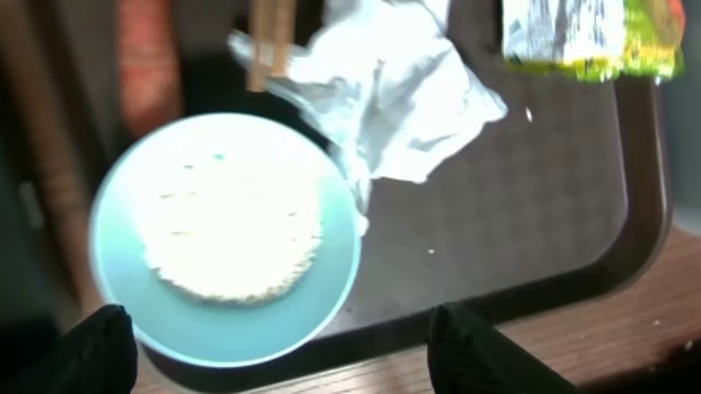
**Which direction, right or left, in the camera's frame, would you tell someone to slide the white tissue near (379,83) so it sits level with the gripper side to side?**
left

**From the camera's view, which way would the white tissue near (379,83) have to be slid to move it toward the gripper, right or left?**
left

